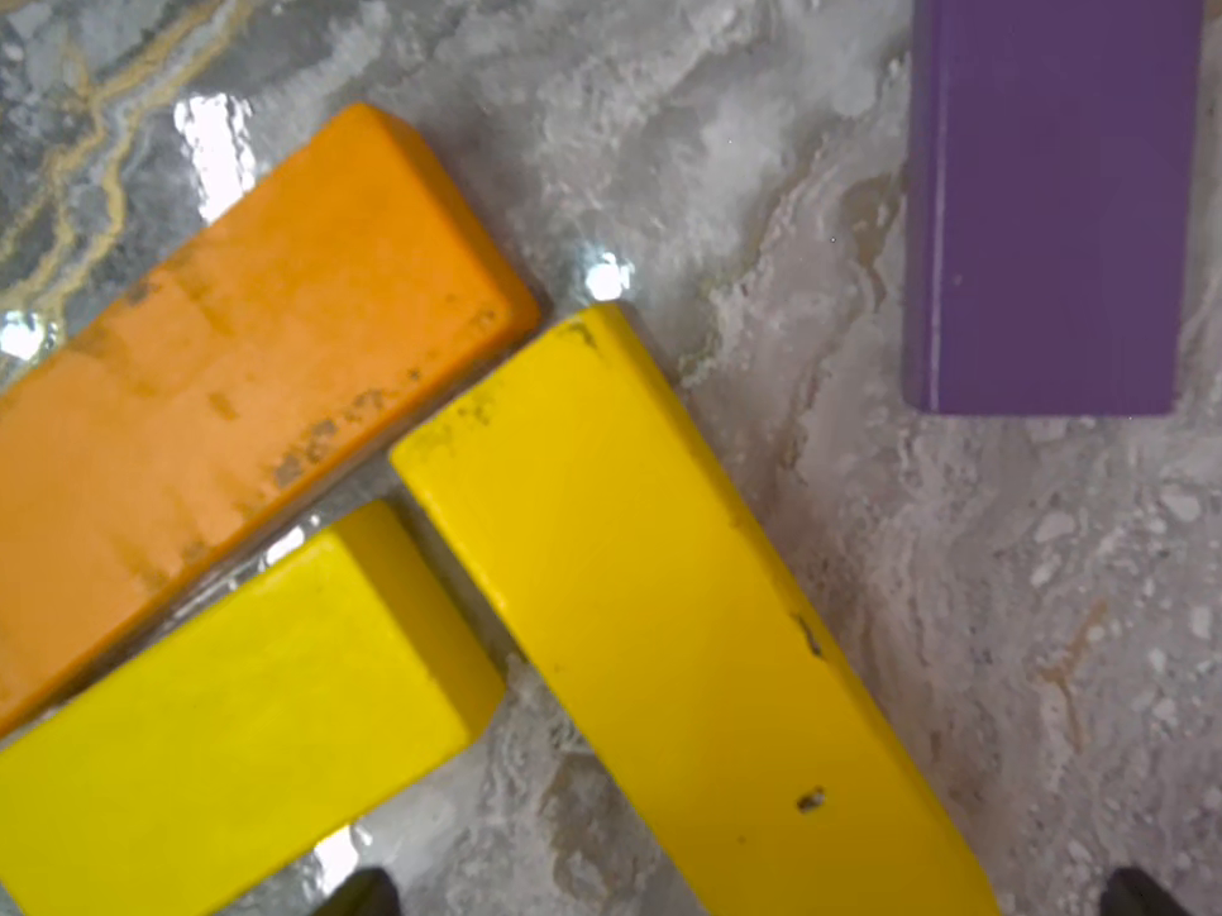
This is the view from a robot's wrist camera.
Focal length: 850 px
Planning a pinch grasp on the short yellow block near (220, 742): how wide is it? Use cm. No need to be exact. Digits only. 3
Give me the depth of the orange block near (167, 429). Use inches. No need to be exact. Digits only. 4
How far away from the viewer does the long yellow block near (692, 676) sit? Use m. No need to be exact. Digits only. 0.10
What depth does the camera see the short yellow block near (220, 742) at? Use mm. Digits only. 103
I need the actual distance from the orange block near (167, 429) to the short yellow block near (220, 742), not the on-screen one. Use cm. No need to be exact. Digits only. 4
